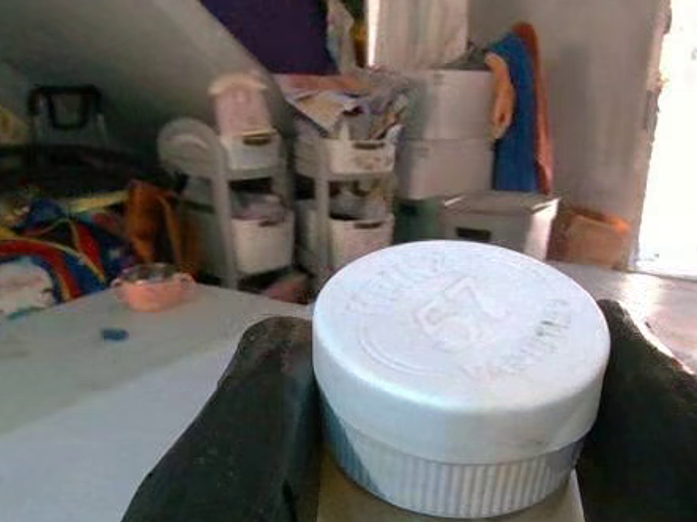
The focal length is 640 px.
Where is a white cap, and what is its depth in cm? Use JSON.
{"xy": [462, 350], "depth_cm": 7.3}
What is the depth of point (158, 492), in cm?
6.1
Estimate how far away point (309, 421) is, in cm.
7.4
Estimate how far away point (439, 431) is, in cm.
6.7
